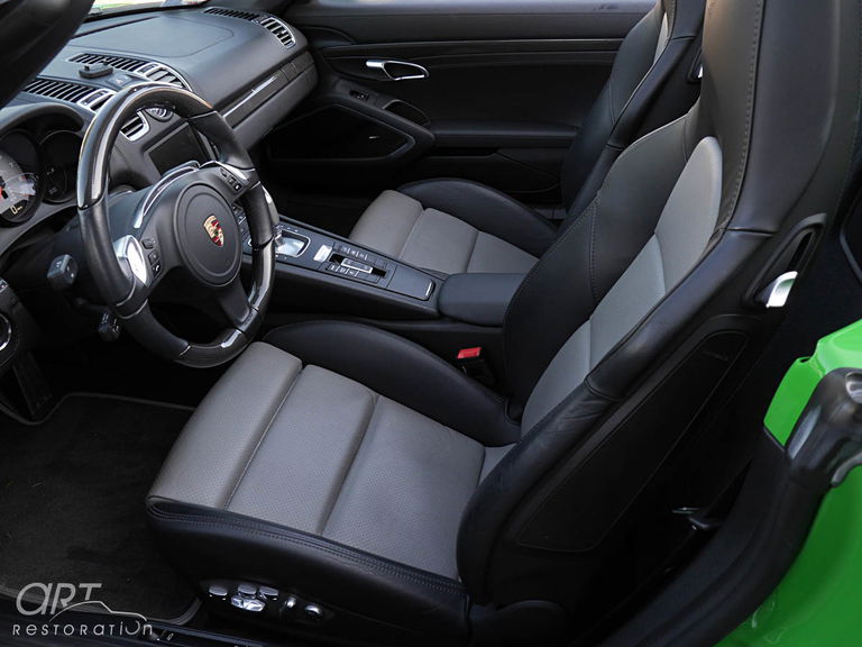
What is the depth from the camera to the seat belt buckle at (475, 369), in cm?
127.8
